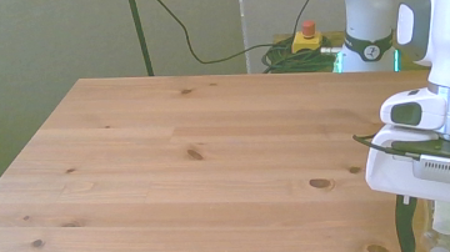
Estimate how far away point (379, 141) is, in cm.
51.4
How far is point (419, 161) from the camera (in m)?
0.508
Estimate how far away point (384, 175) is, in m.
0.526
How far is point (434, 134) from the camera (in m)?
0.495
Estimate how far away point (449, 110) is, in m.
0.463
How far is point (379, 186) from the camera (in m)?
0.532
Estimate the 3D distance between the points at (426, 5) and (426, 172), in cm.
17.0
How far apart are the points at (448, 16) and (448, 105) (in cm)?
8.2
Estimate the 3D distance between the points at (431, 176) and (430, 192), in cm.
1.8
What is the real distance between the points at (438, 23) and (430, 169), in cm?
14.9
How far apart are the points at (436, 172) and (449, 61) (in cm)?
11.8
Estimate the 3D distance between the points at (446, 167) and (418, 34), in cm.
13.9
